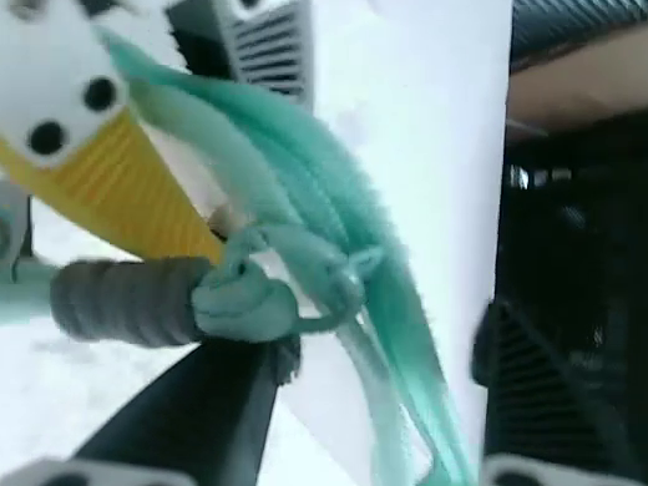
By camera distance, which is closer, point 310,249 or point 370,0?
point 310,249

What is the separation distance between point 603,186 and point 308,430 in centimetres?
41.0

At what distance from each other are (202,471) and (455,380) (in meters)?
0.48

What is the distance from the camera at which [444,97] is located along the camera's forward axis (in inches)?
20.32

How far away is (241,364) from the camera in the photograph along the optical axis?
108 millimetres

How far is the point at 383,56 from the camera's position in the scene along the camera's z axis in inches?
17.95

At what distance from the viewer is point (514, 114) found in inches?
53.75

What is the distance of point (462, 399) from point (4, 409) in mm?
393

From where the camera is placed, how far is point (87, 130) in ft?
0.37

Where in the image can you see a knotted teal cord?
[262,287]

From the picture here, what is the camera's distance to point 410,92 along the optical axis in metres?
0.48

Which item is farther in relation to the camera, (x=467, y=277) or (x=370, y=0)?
(x=467, y=277)

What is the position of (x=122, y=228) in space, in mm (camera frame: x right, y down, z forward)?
(-48, -3, 135)

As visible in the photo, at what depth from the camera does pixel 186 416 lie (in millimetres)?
93

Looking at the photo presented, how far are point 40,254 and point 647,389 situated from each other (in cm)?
49.0

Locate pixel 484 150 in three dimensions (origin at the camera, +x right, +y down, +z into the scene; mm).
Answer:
(163, -94, 564)

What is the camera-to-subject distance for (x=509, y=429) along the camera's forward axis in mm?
96

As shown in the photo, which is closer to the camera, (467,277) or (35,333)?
(35,333)
